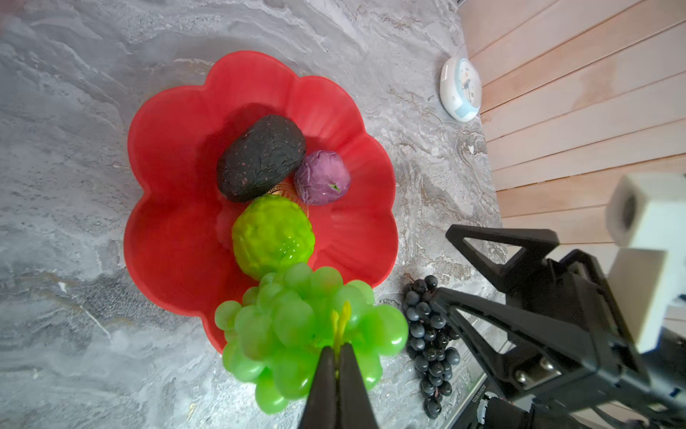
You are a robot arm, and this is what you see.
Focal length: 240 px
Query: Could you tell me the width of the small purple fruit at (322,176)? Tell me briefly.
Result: It measures about 53 millimeters.
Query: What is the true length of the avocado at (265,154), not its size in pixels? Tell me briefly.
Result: 82 millimeters end to end.
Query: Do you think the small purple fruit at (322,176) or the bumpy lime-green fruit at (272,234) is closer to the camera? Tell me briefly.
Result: It's the bumpy lime-green fruit.
